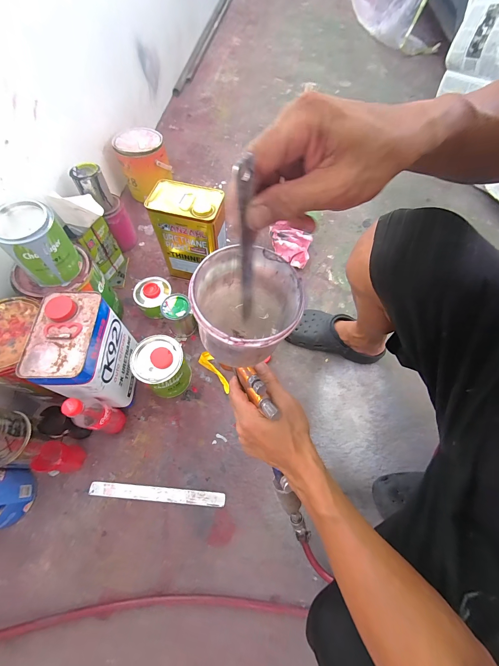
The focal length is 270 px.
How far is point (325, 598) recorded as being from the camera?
0.328m

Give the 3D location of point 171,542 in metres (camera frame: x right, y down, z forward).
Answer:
(-0.157, 0.421, 0.548)

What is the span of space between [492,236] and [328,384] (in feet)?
2.851

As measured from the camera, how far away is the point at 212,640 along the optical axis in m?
0.486

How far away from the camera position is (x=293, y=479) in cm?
33.3

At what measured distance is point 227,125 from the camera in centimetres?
126.5

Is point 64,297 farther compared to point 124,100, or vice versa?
point 124,100

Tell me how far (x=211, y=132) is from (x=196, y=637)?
166.4 cm

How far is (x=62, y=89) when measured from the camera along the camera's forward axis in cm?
113.7

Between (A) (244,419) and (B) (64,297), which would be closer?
(A) (244,419)

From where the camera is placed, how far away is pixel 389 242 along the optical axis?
0.281m

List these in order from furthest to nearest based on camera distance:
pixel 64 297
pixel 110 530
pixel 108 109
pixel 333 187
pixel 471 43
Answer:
1. pixel 108 109
2. pixel 471 43
3. pixel 110 530
4. pixel 64 297
5. pixel 333 187

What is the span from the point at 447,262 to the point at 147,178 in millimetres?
985

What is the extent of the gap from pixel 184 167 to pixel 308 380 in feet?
3.075

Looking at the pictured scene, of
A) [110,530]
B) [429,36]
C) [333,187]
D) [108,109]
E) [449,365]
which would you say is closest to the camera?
[333,187]

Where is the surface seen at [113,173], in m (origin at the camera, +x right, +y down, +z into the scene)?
(-0.490, -0.573, 0.979)

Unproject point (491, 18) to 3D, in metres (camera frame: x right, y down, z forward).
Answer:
(0.842, -1.092, 0.946)

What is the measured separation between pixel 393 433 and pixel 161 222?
0.757 meters

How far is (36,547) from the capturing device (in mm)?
546

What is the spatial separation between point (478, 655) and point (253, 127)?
5.314 feet

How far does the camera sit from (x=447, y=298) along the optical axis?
289 mm

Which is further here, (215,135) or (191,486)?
(215,135)

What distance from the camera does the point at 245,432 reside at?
34.7cm
